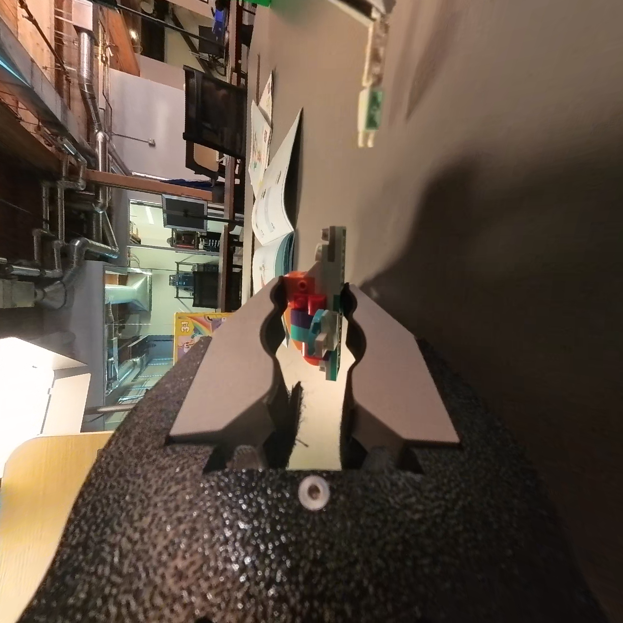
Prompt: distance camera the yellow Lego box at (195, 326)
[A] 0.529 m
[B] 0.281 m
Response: A

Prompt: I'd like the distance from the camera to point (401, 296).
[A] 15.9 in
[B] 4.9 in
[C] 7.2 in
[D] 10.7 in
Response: B

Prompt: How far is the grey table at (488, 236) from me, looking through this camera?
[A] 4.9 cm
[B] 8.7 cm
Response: B

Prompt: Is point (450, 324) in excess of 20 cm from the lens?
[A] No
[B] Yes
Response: A

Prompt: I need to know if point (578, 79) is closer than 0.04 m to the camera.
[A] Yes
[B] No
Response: B

